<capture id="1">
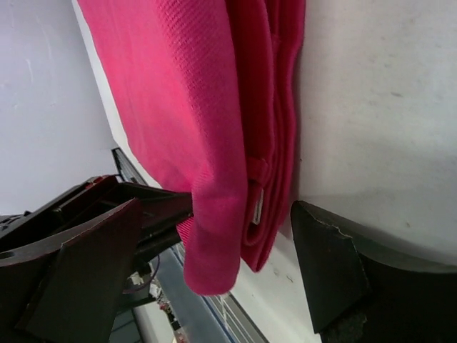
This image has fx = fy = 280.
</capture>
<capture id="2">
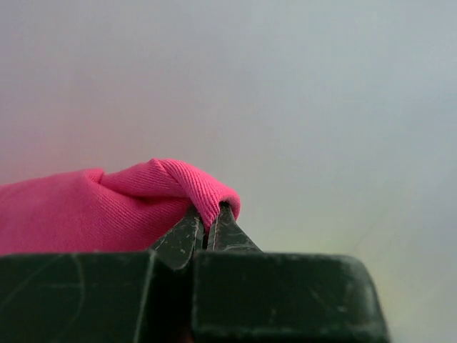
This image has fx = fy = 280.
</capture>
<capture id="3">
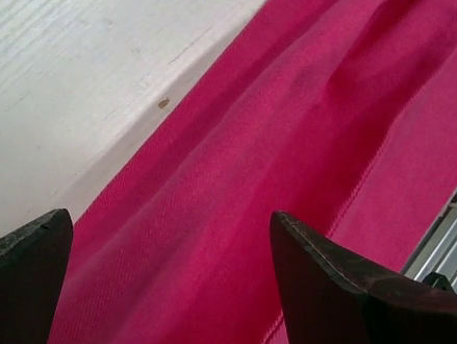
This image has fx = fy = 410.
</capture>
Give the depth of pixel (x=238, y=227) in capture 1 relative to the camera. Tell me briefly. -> Roughly 12.9 cm from the viewpoint.
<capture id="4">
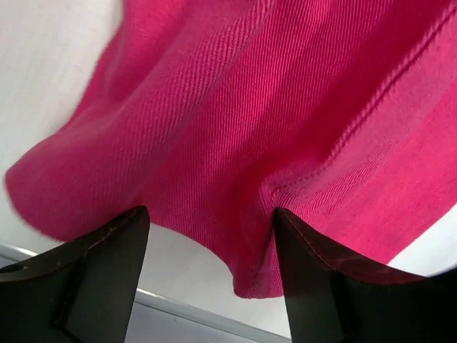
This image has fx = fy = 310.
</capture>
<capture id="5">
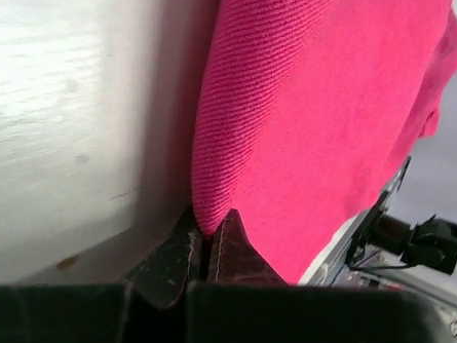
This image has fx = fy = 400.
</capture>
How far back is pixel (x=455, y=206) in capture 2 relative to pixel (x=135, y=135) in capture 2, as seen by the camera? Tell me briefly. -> Looks like 46.3 cm.
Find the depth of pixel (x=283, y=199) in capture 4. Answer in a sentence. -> It's roughly 14.9 cm from the lens.
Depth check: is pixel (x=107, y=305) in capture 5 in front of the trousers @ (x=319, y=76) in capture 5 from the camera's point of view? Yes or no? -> yes
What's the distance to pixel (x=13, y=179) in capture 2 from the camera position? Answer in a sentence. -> The depth is 33.0 cm.
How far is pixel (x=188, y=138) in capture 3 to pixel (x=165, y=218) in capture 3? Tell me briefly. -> Best guess: 4.3 cm.
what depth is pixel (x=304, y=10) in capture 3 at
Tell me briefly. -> Looks like 24.5 cm.
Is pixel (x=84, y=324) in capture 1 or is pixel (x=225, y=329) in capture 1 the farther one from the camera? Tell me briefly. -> Probably pixel (x=225, y=329) in capture 1.
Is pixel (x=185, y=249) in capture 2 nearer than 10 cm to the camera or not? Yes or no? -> yes
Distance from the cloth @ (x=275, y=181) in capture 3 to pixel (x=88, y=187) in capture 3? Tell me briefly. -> Close to 10.6 cm.
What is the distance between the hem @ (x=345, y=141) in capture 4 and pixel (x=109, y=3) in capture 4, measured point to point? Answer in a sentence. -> That's roughly 11.1 cm.
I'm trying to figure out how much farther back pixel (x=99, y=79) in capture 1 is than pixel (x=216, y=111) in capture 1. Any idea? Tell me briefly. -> 59.4 cm farther.
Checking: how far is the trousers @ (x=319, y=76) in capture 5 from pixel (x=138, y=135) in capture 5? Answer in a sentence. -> It comes to 10.2 cm.
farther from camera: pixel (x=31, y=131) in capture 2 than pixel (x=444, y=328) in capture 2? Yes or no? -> no
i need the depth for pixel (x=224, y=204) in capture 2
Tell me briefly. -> About 13.4 cm.
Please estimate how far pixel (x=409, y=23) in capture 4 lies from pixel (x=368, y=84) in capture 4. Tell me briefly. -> Around 2.7 cm, point to point.
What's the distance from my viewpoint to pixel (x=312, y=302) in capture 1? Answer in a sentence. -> The depth is 11.8 cm.
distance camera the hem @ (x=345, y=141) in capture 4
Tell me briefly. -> Around 13.3 cm.
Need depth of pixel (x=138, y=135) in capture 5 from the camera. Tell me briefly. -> 11.1 cm or so.
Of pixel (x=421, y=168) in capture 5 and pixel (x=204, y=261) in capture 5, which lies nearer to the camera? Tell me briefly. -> Should be pixel (x=204, y=261) in capture 5.
